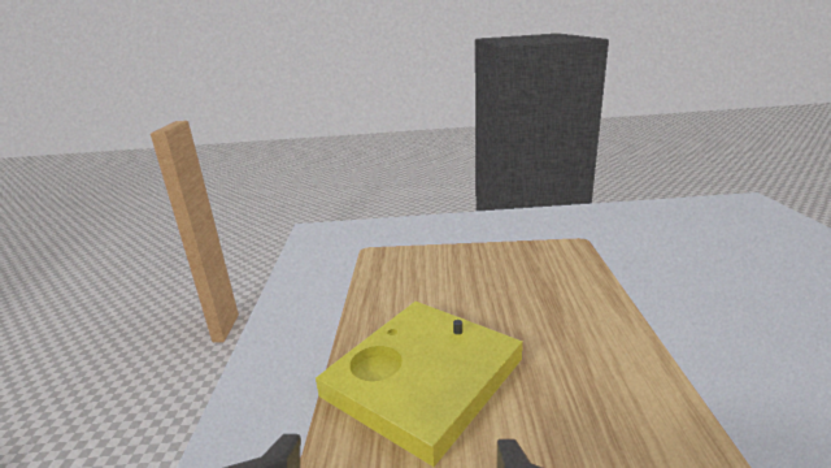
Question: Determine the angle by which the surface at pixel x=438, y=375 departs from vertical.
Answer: 90°

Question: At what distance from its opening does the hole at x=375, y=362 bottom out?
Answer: 0.009 m

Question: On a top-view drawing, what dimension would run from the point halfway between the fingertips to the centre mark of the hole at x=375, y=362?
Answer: 0.146 m

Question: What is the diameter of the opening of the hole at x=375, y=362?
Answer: 0.037 m

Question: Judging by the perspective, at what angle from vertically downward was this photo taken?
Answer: 65°

